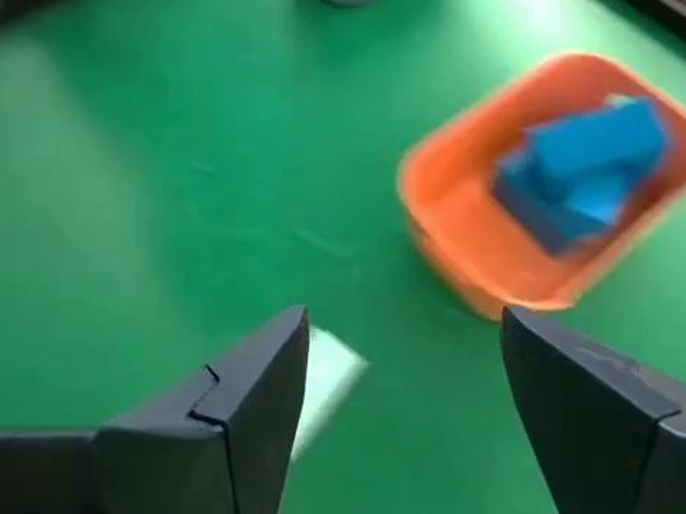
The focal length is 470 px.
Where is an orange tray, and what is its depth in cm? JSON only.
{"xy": [475, 244], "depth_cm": 27.6}
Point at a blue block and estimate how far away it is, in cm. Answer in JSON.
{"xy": [613, 139], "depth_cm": 22.6}
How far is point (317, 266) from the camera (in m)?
0.275
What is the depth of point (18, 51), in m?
0.352
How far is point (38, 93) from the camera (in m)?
0.333
